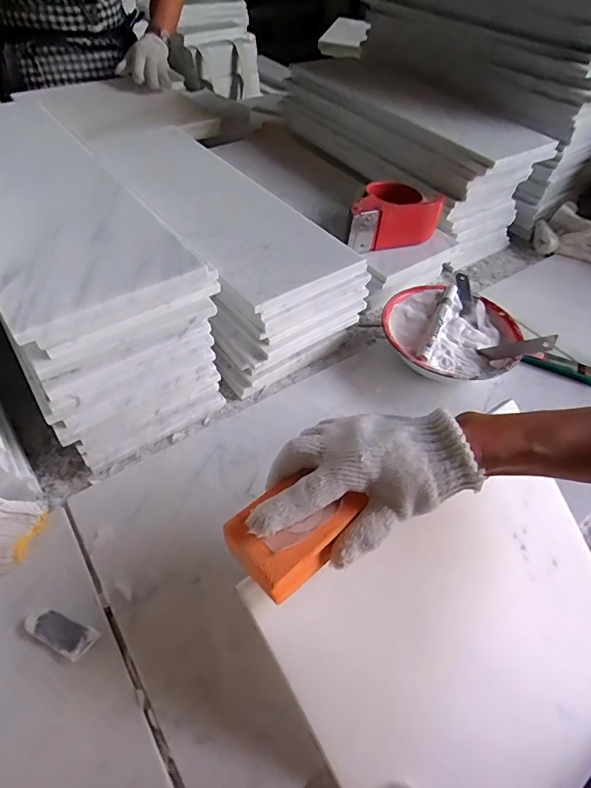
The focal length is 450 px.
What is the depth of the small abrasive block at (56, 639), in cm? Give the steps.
Opposite edges: (28, 615), (90, 648)
Real size ≈ 5.6 cm
Size in the image = sqrt((90 - 28)^2 + (648 - 615)^2) = 70 px
Distance from the camera = focal length * real size / size in the image = 450 * 5.6 / 70 = 36.0 cm
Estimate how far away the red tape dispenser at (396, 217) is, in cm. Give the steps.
Opposite edges: (350, 210), (443, 210)
Real size ≈ 12.9 cm
Size in the image = 443 - 350 = 93 px
Distance from the camera = focal length * real size / size in the image = 450 * 12.9 / 93 = 62.4 cm
